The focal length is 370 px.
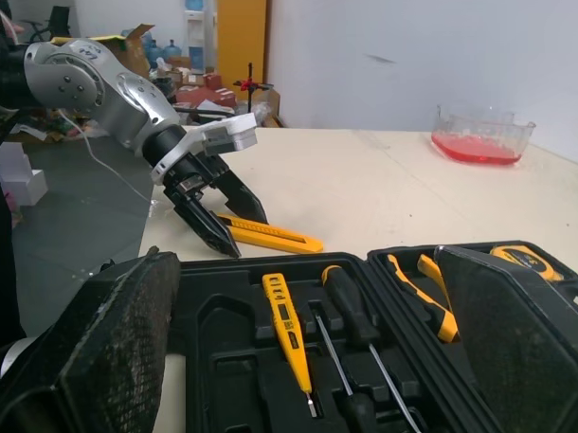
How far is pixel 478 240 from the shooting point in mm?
431

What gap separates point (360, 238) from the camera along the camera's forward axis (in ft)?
1.34

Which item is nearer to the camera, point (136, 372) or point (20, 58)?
point (136, 372)

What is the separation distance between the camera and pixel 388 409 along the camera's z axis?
0.21 meters

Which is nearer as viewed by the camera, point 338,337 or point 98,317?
point 98,317

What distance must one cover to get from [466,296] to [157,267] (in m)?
0.07

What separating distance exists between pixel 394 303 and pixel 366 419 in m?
0.10

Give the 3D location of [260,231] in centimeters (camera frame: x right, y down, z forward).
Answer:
(-3.1, 1.6, 38.3)

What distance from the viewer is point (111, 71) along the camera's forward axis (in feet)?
1.09

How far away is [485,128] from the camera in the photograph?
0.73 meters

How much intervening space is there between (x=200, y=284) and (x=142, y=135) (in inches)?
6.21

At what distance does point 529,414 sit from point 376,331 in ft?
0.66

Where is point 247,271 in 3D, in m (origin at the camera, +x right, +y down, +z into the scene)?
(-0.035, 0.045, 0.306)

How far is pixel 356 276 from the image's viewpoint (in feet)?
1.03

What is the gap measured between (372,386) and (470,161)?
1.874 ft

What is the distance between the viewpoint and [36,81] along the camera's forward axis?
0.32 metres

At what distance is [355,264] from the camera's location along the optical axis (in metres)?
0.33

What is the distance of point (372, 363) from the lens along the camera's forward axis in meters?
0.24

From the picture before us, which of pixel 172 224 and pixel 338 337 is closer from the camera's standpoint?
pixel 338 337

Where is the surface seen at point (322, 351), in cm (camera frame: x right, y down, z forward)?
(2.2, 9.0, 24.7)

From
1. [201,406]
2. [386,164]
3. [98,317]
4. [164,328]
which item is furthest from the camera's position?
[386,164]

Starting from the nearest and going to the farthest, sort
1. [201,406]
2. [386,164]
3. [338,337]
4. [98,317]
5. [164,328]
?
[98,317]
[164,328]
[201,406]
[338,337]
[386,164]

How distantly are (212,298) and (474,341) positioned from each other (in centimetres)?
22.0
